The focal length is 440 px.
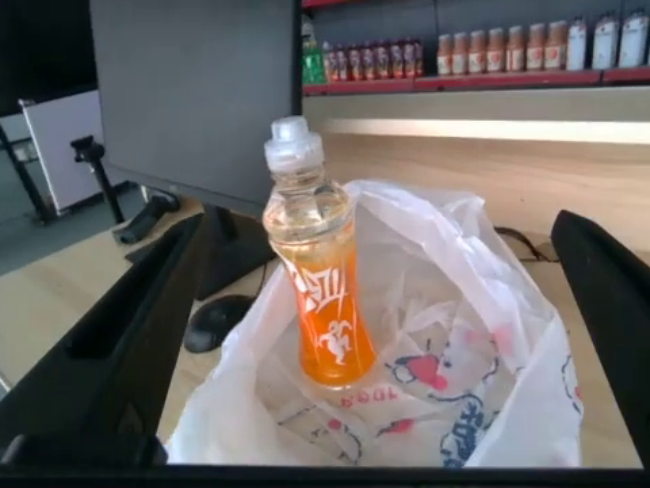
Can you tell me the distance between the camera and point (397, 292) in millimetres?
473

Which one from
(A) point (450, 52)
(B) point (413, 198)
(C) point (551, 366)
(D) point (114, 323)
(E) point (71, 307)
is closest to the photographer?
(D) point (114, 323)

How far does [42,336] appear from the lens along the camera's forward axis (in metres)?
0.583

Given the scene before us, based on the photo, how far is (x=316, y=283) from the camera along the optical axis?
32.8 centimetres

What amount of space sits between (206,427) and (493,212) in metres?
0.436

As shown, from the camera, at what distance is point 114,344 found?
86 millimetres

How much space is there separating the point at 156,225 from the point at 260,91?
1.497ft

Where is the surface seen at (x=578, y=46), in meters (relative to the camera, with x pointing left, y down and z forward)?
(-0.948, -0.737, 1.599)

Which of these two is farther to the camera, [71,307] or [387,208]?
[71,307]

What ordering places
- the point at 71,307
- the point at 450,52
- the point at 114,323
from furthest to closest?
the point at 450,52 → the point at 71,307 → the point at 114,323

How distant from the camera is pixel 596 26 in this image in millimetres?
1564

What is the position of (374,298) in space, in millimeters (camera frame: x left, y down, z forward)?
(-52, 59, 466)

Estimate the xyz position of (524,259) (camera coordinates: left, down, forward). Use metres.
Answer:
(-0.235, 0.019, 0.510)

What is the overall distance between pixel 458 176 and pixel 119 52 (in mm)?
544

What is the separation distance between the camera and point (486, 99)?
1.698ft

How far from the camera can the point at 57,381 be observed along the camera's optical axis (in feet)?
0.236

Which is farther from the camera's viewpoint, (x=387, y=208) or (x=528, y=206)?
(x=528, y=206)

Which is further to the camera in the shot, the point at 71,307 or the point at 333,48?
the point at 333,48

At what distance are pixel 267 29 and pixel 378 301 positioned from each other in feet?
0.948

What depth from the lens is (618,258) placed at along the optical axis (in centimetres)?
9.5

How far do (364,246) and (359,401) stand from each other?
15.8 centimetres

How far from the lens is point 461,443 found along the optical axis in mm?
312

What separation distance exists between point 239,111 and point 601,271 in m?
0.440
